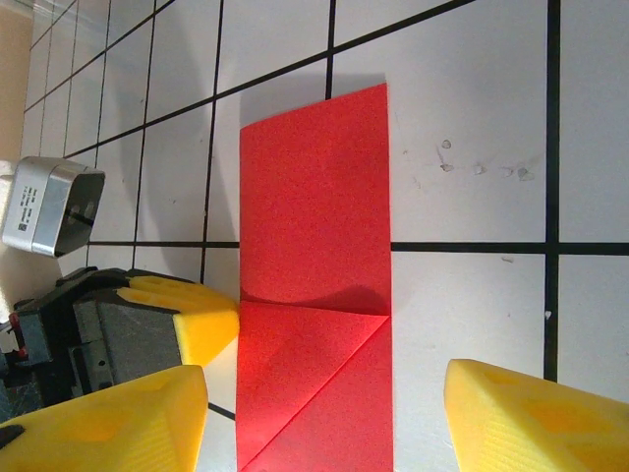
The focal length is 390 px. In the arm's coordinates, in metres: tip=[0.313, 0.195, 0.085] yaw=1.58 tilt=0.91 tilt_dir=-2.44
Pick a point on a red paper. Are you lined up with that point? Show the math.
Red paper: at (315, 403)
Where the gripper would land if it went straight down: (446, 355)
Error right in the image ≈ -0.067 m
Error up in the image ≈ -0.025 m
Image right, in the arm's axes = (cos(yaw), sin(yaw)) = (cos(1.58), sin(1.58)) = (-0.009, 1.000)
Image up, in the arm's axes = (-sin(yaw), cos(yaw)) = (-1.000, -0.009)
Move = error right × image right + error up × image up = -0.067 × (-0.009, 1.000) + (-0.025) × (-1.000, -0.009) = (0.026, -0.067) m
Goal = tip + move = (0.313, 0.195) + (0.026, -0.067) = (0.339, 0.128) m
Distance to move = √(0.026² + (-0.067)²) = 0.072 m
Lined up (within 0.02 m)? 0.072 ≥ 0.02, so no
